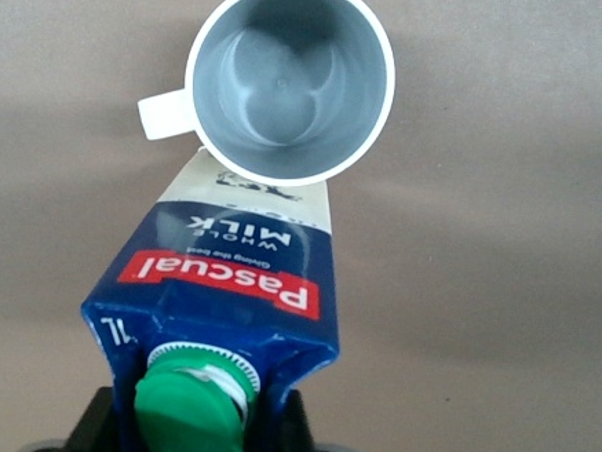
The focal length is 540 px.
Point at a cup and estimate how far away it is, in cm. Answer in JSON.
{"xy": [288, 79], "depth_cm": 30.1}
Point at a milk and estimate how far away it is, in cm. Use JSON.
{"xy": [221, 277], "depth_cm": 15.5}
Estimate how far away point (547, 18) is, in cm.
28.2
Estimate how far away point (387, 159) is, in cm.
30.9
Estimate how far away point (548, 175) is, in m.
0.306
